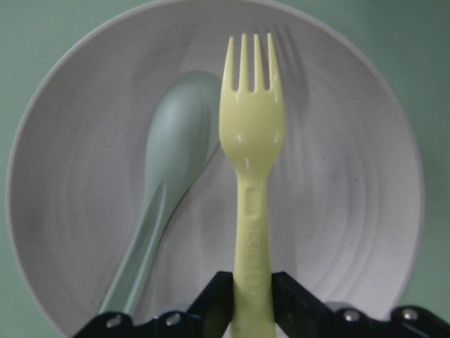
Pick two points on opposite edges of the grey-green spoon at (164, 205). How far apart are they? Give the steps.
Real span ~ 12.9 cm
Edge pixels: (137, 304), (201, 73)
Span in pixels = sqrt((201 - 137)**2 + (304 - 73)**2) = 240 px
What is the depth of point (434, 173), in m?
0.176
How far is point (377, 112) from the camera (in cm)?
15.6
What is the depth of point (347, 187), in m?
0.173
